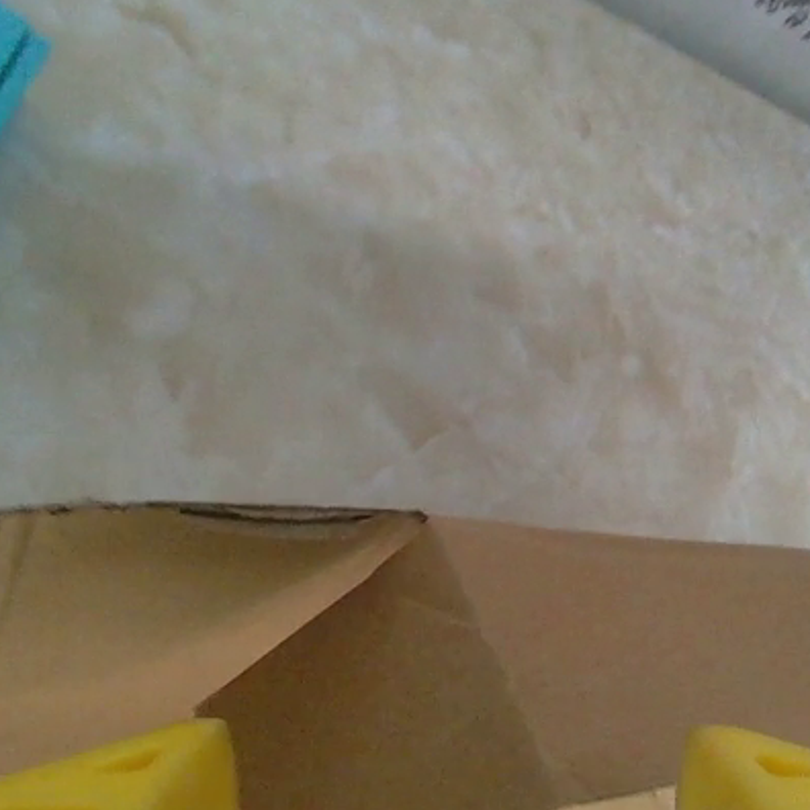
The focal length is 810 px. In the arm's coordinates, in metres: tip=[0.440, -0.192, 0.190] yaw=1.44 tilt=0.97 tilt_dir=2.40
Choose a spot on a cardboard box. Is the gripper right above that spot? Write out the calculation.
Cardboard box: pixel (7, 665)
Where the gripper would land: (53, 726)
Error right in the picture: about -0.012 m
Error up in the picture: about 0.017 m
Picture right, in the arm's axes = (cos(yaw), sin(yaw)) = (cos(1.44), sin(1.44)) = (0.130, 0.991)
Picture up, in the arm's axes = (-sin(yaw), cos(yaw)) = (-0.991, 0.130)
Move = error right * picture right + error up * picture up = -0.012 * (0.130, 0.991) + 0.017 * (-0.991, 0.130) = (-0.018, -0.010) m
New position = tip + move = (0.440, -0.192) + (-0.018, -0.010) = (0.422, -0.202) m
Distance to move = sqrt((-0.018)^2 + (-0.010)^2) = 0.021 m
Lined up (within 0.02 m)? 0.021 >= 0.02, so no
